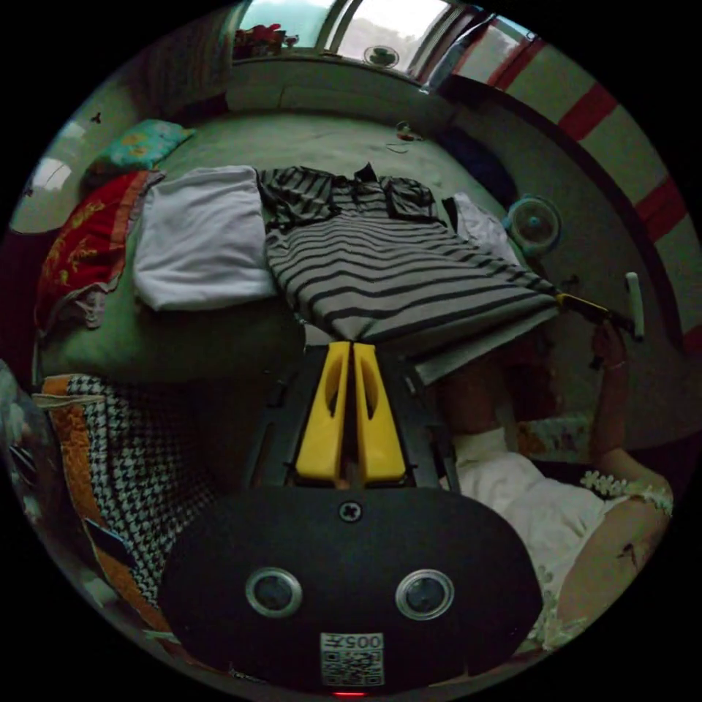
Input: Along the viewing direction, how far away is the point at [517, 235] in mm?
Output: 702 mm
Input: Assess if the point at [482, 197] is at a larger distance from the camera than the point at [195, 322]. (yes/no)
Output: yes
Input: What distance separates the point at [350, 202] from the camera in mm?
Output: 486 mm
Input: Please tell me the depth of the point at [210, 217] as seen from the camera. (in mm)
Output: 292 mm
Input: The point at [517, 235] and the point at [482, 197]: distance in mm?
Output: 336 mm
